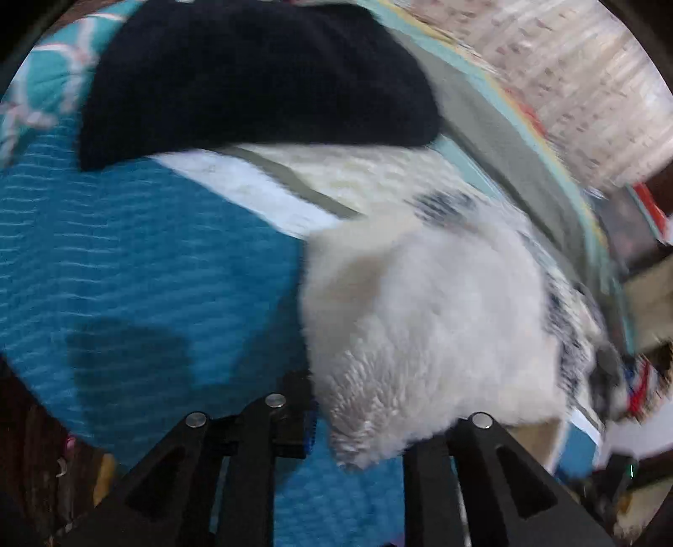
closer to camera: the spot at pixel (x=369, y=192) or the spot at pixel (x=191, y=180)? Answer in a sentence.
Of the spot at pixel (x=369, y=192) and the spot at pixel (x=191, y=180), nearest the camera position is the spot at pixel (x=191, y=180).
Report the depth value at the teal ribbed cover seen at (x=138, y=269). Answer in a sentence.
In this image, the depth of the teal ribbed cover seen at (x=138, y=269) is roughly 4.6 inches.
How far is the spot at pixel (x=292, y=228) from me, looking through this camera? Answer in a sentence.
The range from the camera to the spot at pixel (x=292, y=228) is 7.0 inches.
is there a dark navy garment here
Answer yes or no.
Yes
